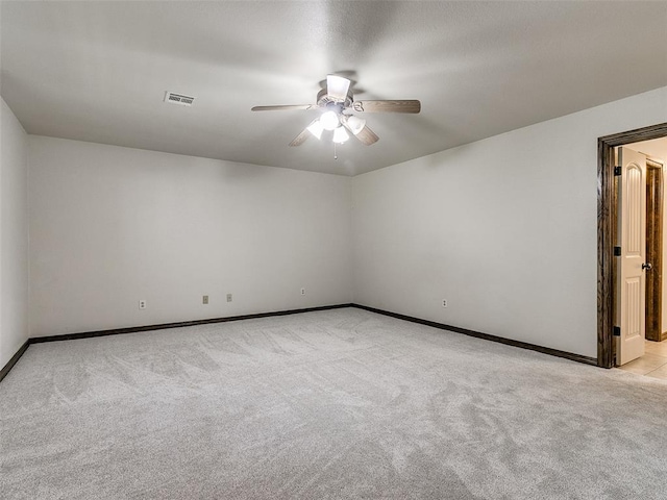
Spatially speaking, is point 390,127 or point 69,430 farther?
point 390,127

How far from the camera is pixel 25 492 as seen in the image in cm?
168

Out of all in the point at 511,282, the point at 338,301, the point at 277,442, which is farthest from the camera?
the point at 338,301

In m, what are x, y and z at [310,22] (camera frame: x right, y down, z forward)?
(-0.14, -1.34, 2.12)

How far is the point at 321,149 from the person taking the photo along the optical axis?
4891mm

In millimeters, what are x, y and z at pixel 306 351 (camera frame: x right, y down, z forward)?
(-291, 1113, 3934)

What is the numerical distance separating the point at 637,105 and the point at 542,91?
90 centimetres

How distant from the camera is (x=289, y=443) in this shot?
2.10 m

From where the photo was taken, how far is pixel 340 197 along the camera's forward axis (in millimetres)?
6699

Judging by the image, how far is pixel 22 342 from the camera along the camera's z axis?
3916mm

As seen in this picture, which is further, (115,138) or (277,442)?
(115,138)

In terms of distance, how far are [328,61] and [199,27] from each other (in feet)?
2.85

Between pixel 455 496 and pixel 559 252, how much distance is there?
2.96m

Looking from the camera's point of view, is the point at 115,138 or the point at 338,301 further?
the point at 338,301

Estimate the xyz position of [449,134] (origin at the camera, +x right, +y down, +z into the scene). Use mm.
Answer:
(1389, -1376, 4293)

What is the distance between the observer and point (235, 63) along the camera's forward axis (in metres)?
2.59

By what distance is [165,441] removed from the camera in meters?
2.13

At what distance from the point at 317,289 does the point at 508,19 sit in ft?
16.3

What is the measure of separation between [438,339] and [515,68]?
299cm

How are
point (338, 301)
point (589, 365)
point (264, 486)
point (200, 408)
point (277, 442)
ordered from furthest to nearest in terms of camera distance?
point (338, 301), point (589, 365), point (200, 408), point (277, 442), point (264, 486)

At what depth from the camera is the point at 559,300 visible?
3.73 meters

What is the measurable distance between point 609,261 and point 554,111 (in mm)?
1541

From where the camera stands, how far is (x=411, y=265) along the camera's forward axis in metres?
5.56
